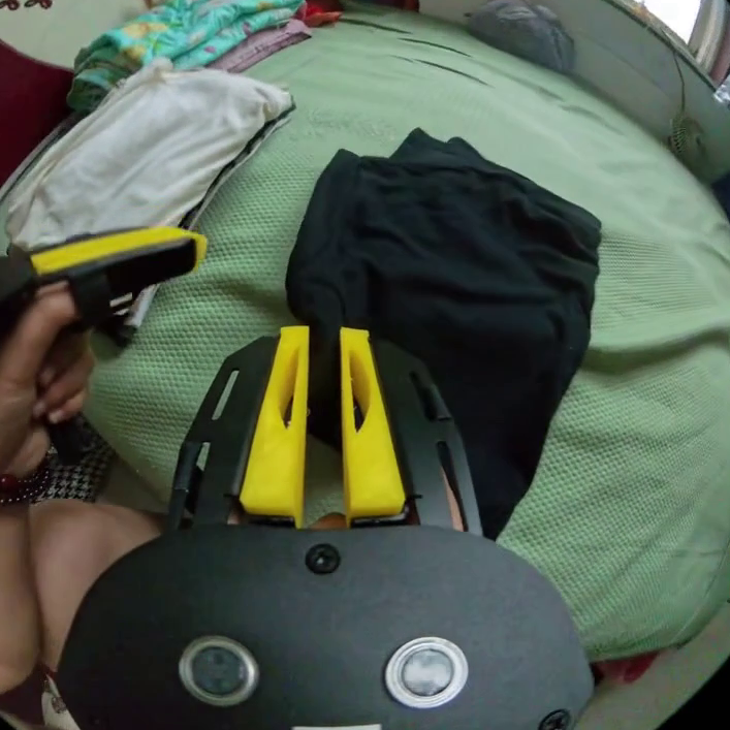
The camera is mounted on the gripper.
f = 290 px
### At what distance from the camera does point (386, 264) appear?
A. 0.061 m B. 0.121 m C. 0.031 m D. 0.238 m
D.

### From the camera, how far is point (512, 479)?
A. 0.206 m B. 0.059 m C. 0.089 m D. 0.135 m
A.

### checking depth order, point (390, 310) or point (383, 570) nearer the camera?
A. point (390, 310) B. point (383, 570)
B.

### how far is point (383, 570) from point (522, 354) in real life
A. 0.702 m B. 0.397 m C. 1.242 m D. 0.225 m
D.

